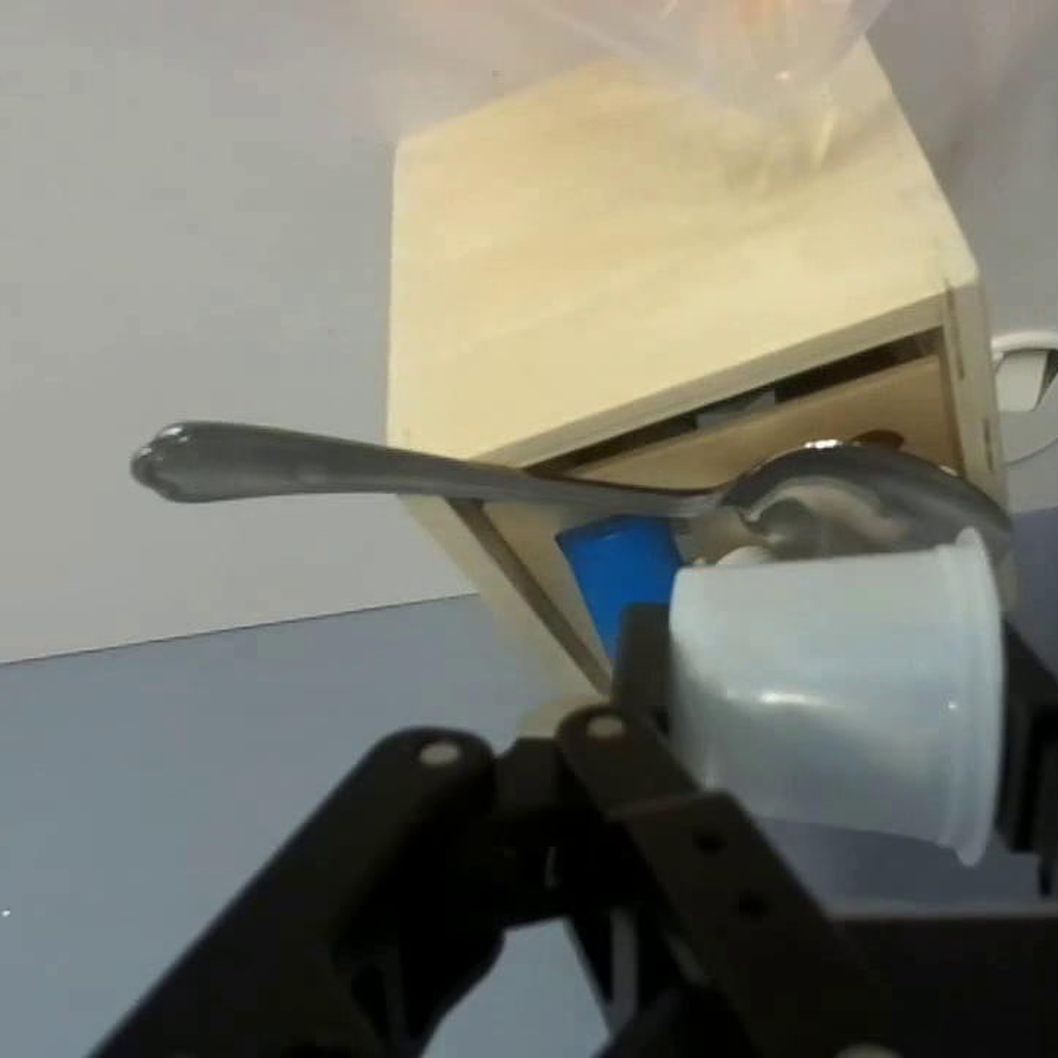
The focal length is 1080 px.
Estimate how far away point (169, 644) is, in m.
0.543
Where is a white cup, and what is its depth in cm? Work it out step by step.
Position in the image: (835, 722)
Edges: (836, 559), (836, 825)
Apparent span = 825 - 559 = 266 px
True span ≈ 3.9 cm
Distance from the camera = focal length * true span / apparent span = 1080 * 3.9 / 266 = 15.8 cm
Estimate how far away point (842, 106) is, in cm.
27.3
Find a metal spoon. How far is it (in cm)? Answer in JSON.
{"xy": [835, 497], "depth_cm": 27.5}
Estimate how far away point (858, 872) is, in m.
0.433
